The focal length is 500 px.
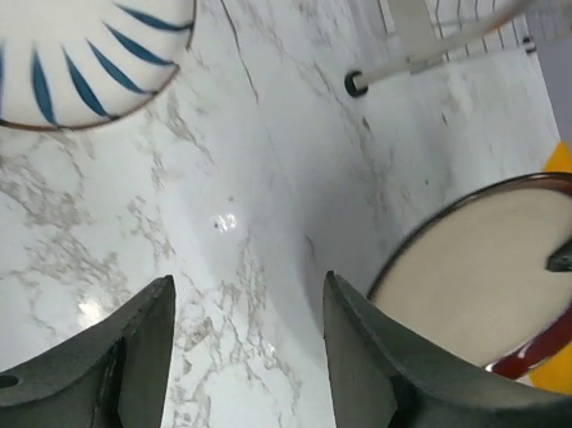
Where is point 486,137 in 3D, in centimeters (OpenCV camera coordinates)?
(22.9, -8.8, 59.0)

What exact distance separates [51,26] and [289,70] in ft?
0.600

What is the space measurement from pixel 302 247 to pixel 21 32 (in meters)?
0.231

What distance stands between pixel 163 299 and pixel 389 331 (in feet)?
0.188

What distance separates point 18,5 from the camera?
0.857 ft

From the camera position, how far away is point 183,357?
305 millimetres

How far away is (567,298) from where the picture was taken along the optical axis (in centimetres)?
38.7

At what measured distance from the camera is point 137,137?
0.304 m

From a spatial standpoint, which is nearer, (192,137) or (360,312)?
(360,312)

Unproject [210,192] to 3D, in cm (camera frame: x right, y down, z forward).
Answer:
(-5.1, -1.4, 33.3)

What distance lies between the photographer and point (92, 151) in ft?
0.932

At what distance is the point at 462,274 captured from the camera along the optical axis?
34.5 centimetres

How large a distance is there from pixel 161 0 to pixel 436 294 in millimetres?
264

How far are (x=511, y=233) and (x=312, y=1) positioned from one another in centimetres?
24.3

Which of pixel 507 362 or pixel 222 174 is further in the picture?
pixel 507 362

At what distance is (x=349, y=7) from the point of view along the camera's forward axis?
455mm

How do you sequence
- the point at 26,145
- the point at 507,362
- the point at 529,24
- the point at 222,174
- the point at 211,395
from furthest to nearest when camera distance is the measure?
the point at 529,24, the point at 507,362, the point at 222,174, the point at 211,395, the point at 26,145

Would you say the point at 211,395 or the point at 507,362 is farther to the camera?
the point at 507,362

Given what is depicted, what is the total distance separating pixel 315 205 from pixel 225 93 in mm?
110

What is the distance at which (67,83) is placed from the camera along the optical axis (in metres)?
0.270

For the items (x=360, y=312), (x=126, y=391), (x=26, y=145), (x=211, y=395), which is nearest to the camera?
(x=126, y=391)

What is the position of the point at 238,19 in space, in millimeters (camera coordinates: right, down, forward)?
(-35, -143, 368)

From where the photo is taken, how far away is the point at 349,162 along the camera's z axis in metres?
0.429
